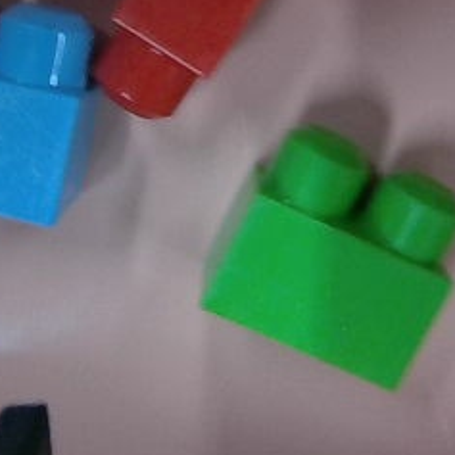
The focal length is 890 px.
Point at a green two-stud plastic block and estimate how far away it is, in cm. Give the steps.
Pixel: (327, 258)
Edges: (236, 205), (441, 301)
Size in the image = sqrt((441 - 236)**2 + (301 - 205)**2) = 226 px
Actual size ~ 6.3 cm
Distance from the camera = focal length * actual size / size in the image = 890 * 6.3 / 226 = 24.8 cm
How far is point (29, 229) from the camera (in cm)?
28.2
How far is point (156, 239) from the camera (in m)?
0.281
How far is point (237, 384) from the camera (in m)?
0.291
